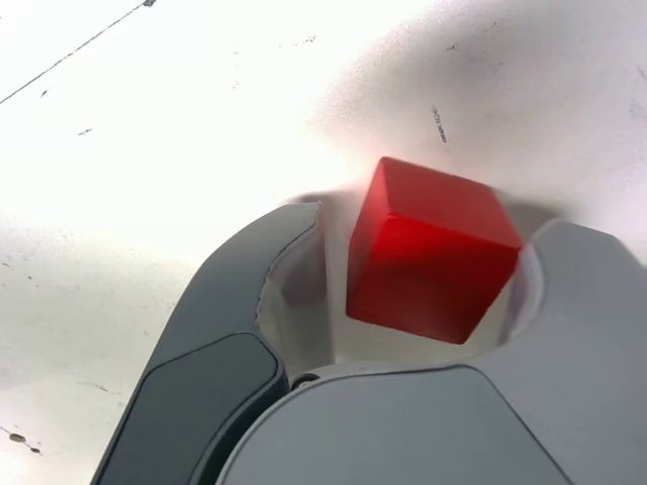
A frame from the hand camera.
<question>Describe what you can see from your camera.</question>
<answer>A red cube sits between the two grey fingers of my gripper. Beneath it is a pale, brightly lit surface with scattered dark scuffs and marks. Nothing else is resting on the surface in view.</answer>
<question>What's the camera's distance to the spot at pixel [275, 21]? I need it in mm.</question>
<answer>114 millimetres</answer>
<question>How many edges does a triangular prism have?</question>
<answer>Nine edges</answer>
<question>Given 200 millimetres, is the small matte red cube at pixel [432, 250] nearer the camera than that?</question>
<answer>yes</answer>
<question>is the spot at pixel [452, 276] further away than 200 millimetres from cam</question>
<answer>no</answer>
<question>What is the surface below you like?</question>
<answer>It is a whitish surface with dark scratches and scuff marks.</answer>
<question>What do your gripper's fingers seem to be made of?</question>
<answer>Grey plastic, by the look of it</answer>
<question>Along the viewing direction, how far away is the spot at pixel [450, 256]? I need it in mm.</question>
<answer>102 millimetres</answer>
